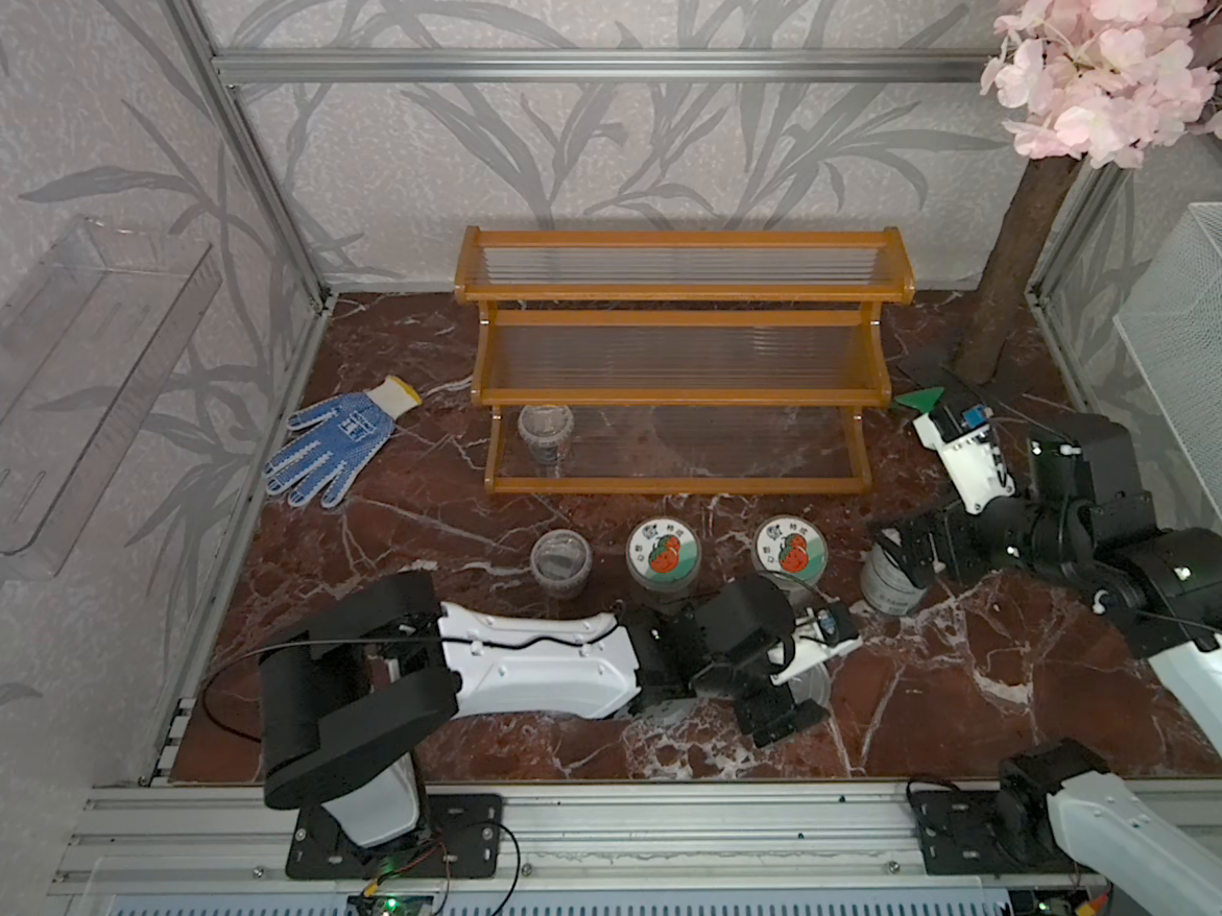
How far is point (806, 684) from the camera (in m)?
0.792
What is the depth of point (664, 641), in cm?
62.7
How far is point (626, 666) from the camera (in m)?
0.584
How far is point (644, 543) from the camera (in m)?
0.862
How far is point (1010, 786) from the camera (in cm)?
66.9
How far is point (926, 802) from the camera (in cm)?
76.5
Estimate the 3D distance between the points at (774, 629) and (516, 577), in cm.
40.8
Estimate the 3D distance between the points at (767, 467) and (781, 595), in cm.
36.7
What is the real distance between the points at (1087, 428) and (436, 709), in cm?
47.2
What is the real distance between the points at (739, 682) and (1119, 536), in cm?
33.2
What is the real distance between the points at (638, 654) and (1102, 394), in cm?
89.5
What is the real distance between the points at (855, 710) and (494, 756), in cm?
38.7
